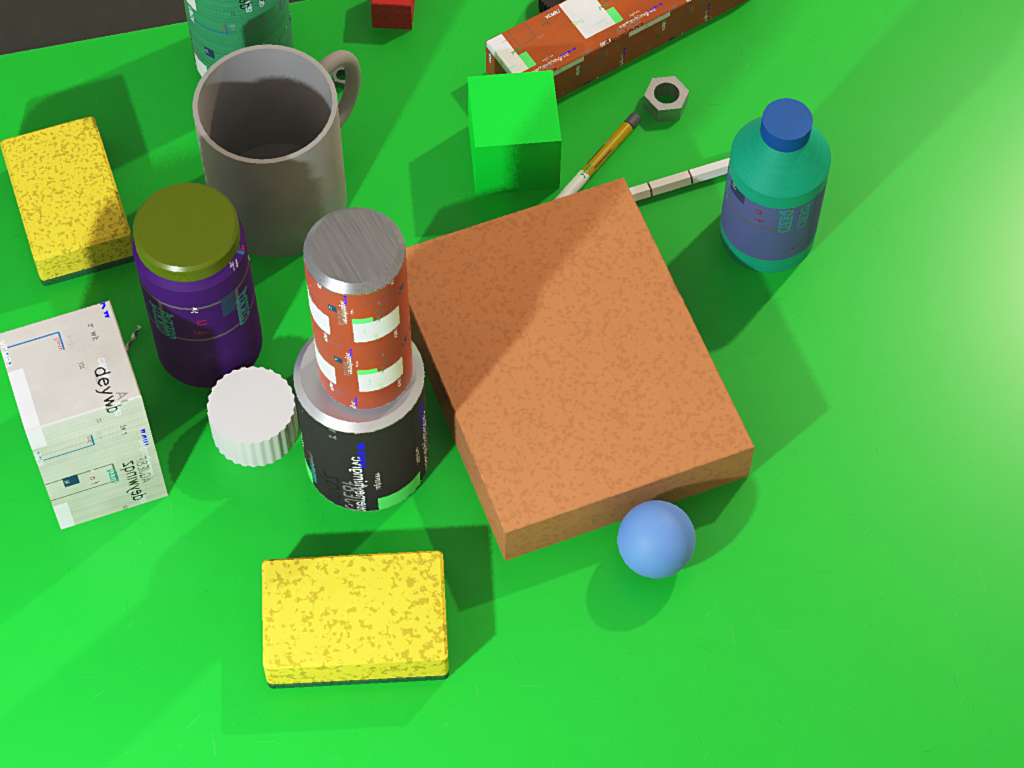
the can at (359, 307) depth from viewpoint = 4 ft
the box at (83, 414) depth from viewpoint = 4 ft
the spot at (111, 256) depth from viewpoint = 5 ft
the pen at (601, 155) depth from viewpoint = 5 ft
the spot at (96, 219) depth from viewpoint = 5 ft
